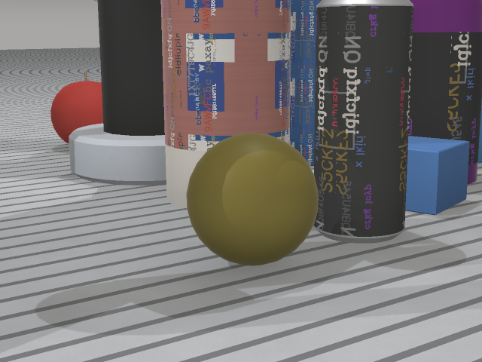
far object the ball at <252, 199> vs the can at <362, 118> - the can
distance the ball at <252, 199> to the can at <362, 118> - 90 millimeters
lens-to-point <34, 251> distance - 393 millimeters
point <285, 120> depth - 489 millimeters
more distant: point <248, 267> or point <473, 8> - point <473, 8>
